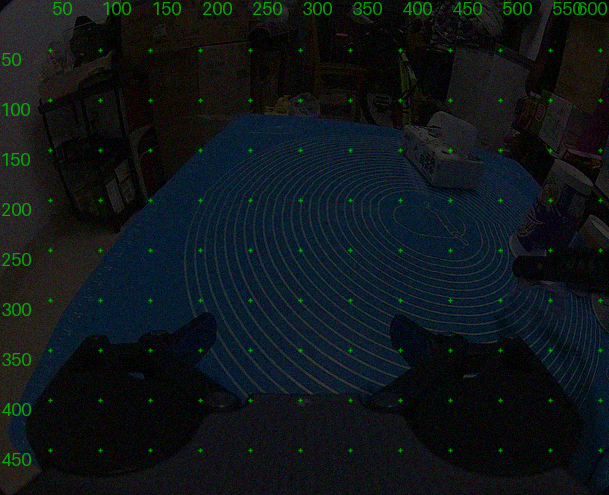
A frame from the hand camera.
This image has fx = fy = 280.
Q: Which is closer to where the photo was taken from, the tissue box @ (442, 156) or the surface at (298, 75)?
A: the tissue box @ (442, 156)
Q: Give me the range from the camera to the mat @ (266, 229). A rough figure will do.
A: 28 centimetres
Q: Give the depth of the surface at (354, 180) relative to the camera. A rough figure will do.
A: 37 centimetres
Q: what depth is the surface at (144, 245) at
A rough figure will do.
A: 26 centimetres
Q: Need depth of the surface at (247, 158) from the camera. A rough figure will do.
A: 40 centimetres
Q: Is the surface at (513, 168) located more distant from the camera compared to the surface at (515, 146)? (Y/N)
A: N
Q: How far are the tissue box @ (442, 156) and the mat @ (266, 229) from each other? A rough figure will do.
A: 26 centimetres
